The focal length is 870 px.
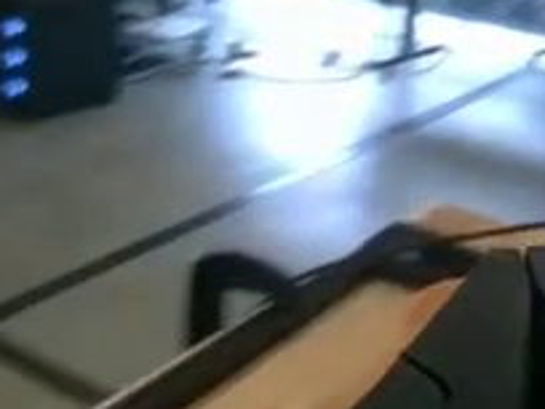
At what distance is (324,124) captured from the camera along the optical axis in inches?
154.67

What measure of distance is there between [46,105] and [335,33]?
6.797ft

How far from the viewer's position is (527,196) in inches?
127.60

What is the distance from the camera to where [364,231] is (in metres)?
2.922

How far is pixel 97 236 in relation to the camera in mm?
2869

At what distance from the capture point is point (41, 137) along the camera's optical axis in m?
3.640

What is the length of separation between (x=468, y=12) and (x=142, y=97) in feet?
6.492

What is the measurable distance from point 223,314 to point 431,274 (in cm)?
17.8

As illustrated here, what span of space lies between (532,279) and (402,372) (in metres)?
0.026

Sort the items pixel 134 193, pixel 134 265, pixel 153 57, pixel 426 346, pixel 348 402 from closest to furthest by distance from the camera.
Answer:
pixel 426 346, pixel 348 402, pixel 134 265, pixel 134 193, pixel 153 57

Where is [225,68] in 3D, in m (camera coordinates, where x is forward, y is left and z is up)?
(4.615, 0.227, 0.712)

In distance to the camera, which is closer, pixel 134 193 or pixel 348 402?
pixel 348 402

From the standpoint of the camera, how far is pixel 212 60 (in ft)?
15.407

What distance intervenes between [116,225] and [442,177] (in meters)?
1.254

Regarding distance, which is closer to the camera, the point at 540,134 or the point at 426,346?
the point at 426,346

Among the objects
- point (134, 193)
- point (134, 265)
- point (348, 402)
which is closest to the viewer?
point (348, 402)

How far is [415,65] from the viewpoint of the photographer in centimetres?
490.8

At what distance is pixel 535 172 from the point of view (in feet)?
11.305

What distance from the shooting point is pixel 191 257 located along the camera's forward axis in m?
2.742

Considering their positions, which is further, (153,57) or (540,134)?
(153,57)

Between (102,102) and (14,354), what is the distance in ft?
6.442

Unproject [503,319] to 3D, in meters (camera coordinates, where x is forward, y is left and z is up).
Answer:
(0.081, -0.022, -0.011)

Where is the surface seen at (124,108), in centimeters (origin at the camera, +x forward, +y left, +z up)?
(403.9, 63.5, 43.4)
